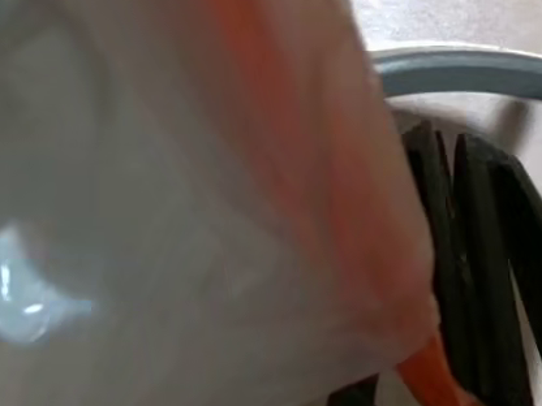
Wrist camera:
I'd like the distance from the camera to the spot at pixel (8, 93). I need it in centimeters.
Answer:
~21.0 centimetres
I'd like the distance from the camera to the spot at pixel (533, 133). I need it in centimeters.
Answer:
~25.9 centimetres
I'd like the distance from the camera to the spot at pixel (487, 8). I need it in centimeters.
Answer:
~24.9 centimetres
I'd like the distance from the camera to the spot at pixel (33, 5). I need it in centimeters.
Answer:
~20.4 centimetres
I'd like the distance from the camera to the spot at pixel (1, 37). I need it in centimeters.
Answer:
~20.7 centimetres
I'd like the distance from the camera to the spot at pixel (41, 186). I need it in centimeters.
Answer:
~21.3 centimetres
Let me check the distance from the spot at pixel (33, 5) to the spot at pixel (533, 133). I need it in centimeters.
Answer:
~15.1 centimetres
